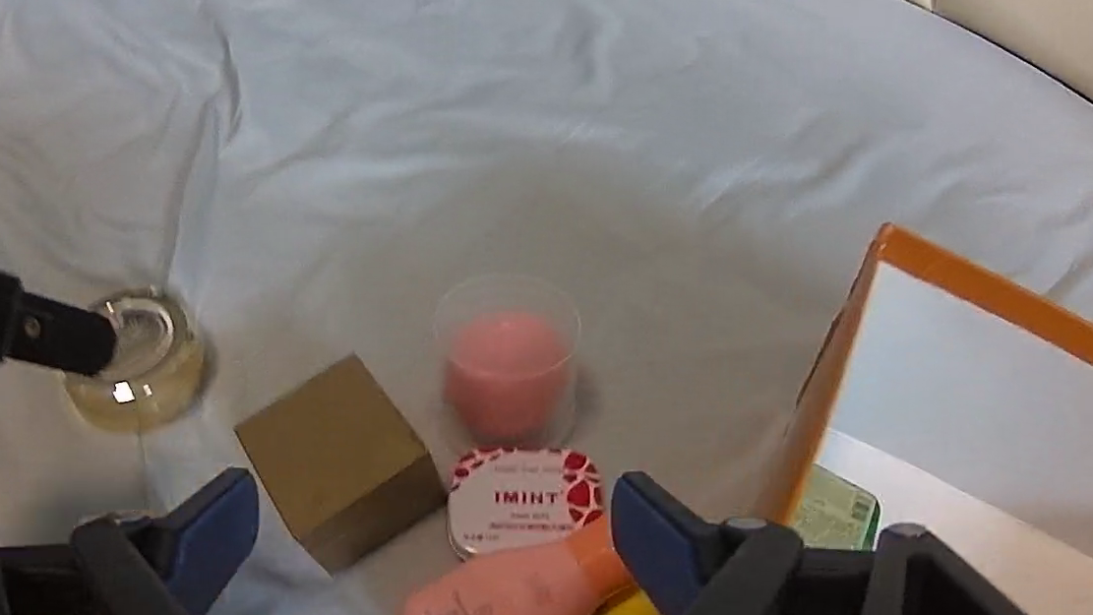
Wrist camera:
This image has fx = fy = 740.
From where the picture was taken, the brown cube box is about 270 millimetres away.
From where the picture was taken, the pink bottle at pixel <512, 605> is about 228 millimetres away.
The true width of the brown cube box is 59 millimetres.
